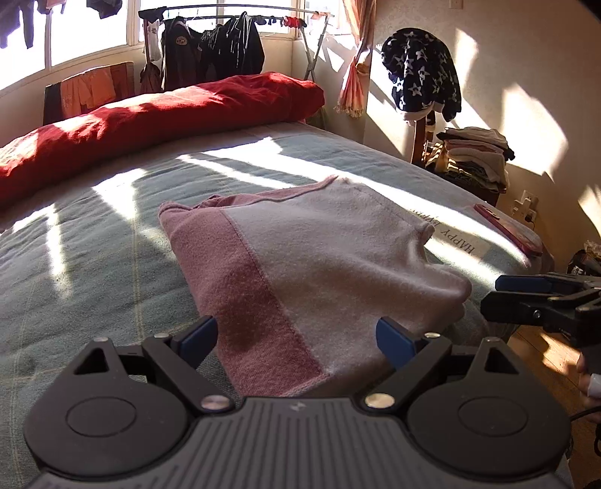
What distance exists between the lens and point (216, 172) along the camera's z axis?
1.708 feet

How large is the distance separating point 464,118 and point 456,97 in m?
0.41

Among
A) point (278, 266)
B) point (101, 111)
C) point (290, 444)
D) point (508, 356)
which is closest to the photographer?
point (290, 444)

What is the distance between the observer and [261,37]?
2030 millimetres

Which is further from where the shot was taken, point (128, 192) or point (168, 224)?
point (128, 192)

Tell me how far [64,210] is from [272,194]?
437mm

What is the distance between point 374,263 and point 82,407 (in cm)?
24.3

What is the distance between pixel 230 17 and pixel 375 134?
1576 mm

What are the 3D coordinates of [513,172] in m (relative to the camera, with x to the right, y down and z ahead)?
(1.159, -0.437, 1.121)

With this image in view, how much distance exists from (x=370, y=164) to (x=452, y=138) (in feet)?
2.26

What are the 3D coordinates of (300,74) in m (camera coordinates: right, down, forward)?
(0.026, -1.722, 2.293)

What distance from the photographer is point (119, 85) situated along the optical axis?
1268 millimetres

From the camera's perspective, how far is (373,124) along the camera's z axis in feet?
5.99

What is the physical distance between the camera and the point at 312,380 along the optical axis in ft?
0.55

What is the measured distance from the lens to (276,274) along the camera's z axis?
0.22 meters

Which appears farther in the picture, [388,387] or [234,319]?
[234,319]

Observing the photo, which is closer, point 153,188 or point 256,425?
point 256,425

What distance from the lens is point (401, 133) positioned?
1.65 metres

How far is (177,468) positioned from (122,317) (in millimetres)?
246

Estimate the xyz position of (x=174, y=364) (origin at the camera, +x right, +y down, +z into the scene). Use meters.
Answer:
(-0.040, 0.036, 0.079)

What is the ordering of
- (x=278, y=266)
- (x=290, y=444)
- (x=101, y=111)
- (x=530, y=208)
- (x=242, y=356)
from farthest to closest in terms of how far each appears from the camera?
1. (x=530, y=208)
2. (x=101, y=111)
3. (x=278, y=266)
4. (x=242, y=356)
5. (x=290, y=444)

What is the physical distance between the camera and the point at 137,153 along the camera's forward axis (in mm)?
653

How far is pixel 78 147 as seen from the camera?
534mm
